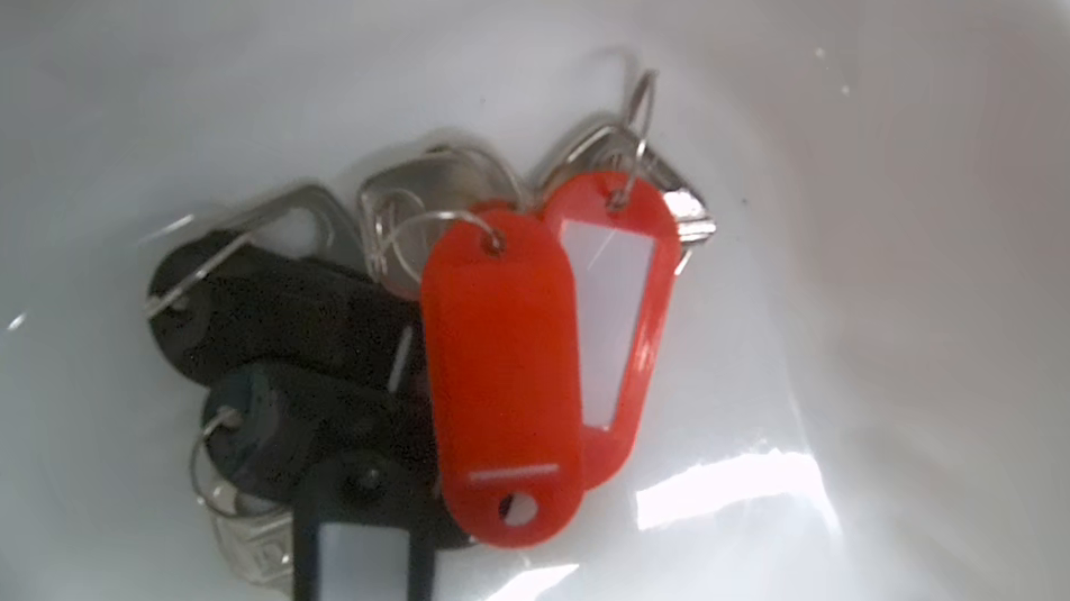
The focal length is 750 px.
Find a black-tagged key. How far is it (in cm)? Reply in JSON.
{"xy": [362, 507], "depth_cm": 11.4}
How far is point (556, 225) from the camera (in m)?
0.108
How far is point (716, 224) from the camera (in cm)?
11.8
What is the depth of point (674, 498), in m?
0.127
